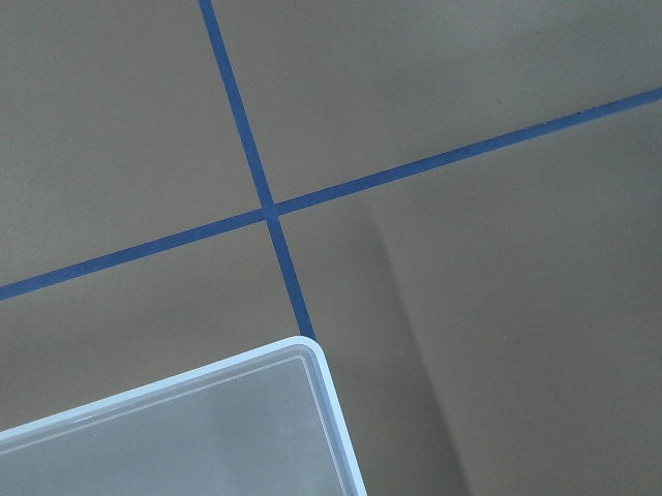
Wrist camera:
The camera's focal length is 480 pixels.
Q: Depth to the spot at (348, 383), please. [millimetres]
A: 355 millimetres.
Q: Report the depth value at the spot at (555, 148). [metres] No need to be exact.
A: 0.39 metres.
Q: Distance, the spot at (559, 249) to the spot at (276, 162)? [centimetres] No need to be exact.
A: 23 centimetres.
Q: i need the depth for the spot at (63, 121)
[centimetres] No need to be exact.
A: 38 centimetres.
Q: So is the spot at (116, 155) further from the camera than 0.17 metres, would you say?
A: Yes.
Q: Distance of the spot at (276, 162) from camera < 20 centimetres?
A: No.
